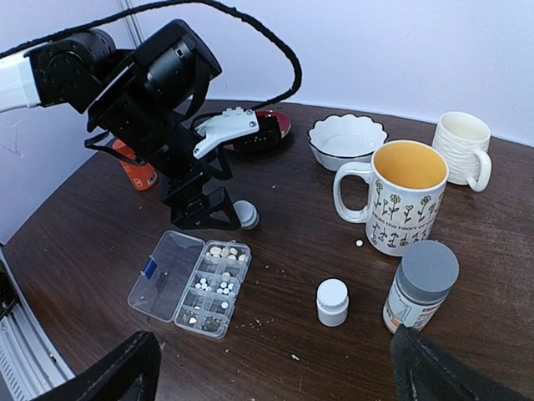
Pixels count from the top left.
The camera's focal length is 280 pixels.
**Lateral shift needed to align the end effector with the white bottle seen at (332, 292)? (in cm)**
5.7 centimetres to the right

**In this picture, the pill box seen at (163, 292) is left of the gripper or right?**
left

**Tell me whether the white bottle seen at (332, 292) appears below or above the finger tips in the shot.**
above

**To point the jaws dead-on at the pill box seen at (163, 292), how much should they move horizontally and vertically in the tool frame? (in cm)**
14.8 centimetres to the left, 17.2 centimetres down

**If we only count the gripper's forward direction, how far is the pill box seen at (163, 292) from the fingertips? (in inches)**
approx. 8.2 inches

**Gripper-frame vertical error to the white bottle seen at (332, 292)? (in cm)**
9.9 centimetres down

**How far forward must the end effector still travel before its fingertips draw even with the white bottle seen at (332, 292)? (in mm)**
approx. 137 millimetres

